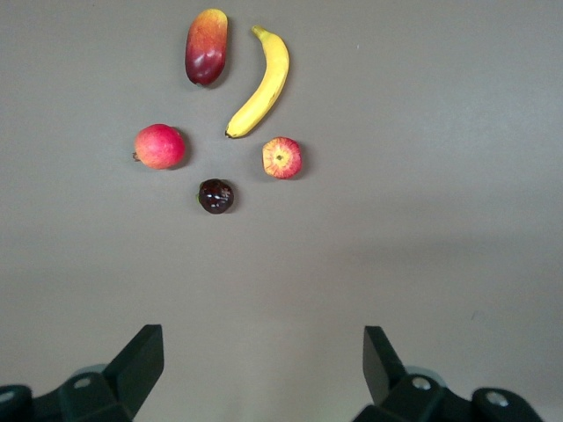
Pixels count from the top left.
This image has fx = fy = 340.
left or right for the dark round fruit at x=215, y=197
left
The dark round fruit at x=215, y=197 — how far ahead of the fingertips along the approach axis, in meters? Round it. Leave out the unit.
0.42
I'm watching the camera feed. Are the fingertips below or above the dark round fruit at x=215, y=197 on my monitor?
below
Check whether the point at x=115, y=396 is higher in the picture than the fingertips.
no
